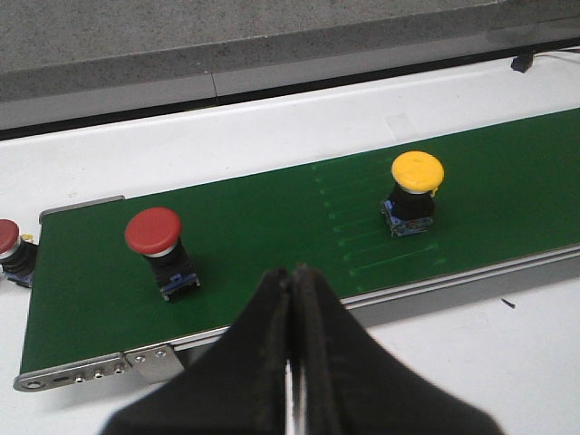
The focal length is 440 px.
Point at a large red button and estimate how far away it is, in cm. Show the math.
Location: (154, 230)
Edge pixels: (125, 231), (180, 231)
Span in pixels = 180 - 125 = 55 px
Actual span ~ 3.7 cm
Depth = focal length * actual span / span in pixels = 440 * 3.7 / 55 = 29.6 cm
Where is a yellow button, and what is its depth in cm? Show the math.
Location: (418, 171)
Edge pixels: (391, 170), (443, 172)
Span in pixels = sqrt((443 - 391)**2 + (172 - 170)**2) = 52 px
Actual span ~ 3.7 cm
Depth = focal length * actual span / span in pixels = 440 * 3.7 / 52 = 31.3 cm
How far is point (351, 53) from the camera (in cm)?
57.5
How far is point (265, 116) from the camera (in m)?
0.58
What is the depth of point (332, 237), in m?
0.38
